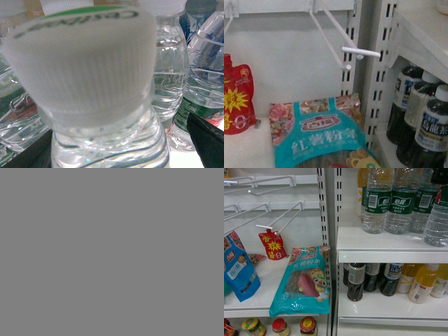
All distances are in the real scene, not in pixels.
The Euclidean distance from pixel column 425, row 46 to pixel column 257, row 134 measures 37.1 centimeters.
From the viewpoint of this photo, pixel column 260, row 12 is 61.5 centimeters away.
Along the camera's viewing axis, pixel column 257, row 134 is 67.4 centimeters out.
